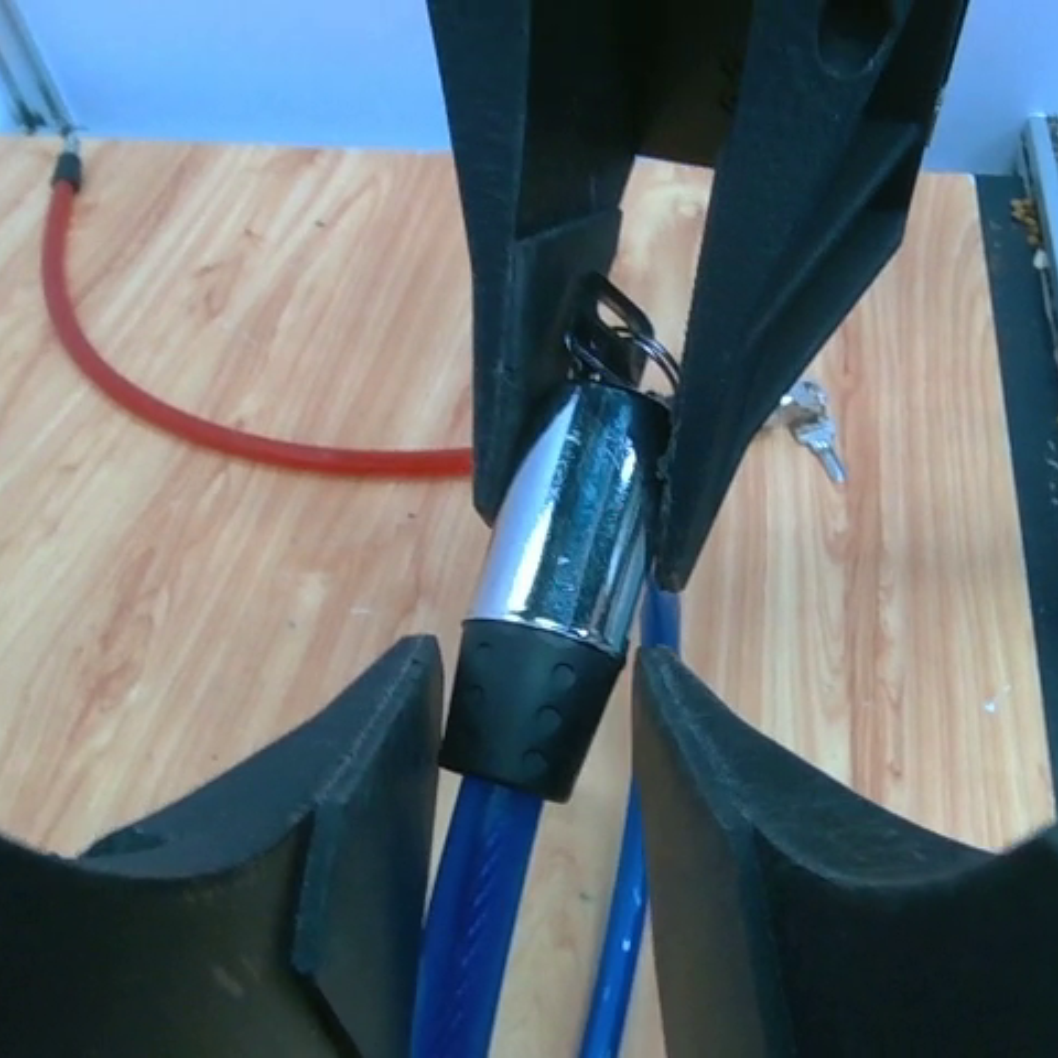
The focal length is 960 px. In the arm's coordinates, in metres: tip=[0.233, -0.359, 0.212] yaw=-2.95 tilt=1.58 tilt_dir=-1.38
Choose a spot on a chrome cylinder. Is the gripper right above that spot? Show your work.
Chrome cylinder: at (567, 556)
Spot straight below the gripper: (530, 657)
Offset right in the image ~ 0.007 m
Offset up in the image ~ 0.002 m
Image right, in the arm's axes = (cos(yaw), sin(yaw)) = (cos(-2.95), sin(-2.95)) = (-0.982, -0.190)
Image up, in the arm's axes = (-sin(yaw), cos(yaw)) = (0.190, -0.982)
Move = offset right * image right + offset up * image up = 0.007 * (-0.982, -0.190) + 0.002 * (0.190, -0.982) = (-0.006, -0.003) m
New position = tip + move = (0.233, -0.359) + (-0.006, -0.003) = (0.227, -0.362) m
Length of the move = sqrt((-0.006)**2 + (-0.003)**2) = 0.007 m
Lined up (within 0.02 m)? 0.007 < 0.02, so yes
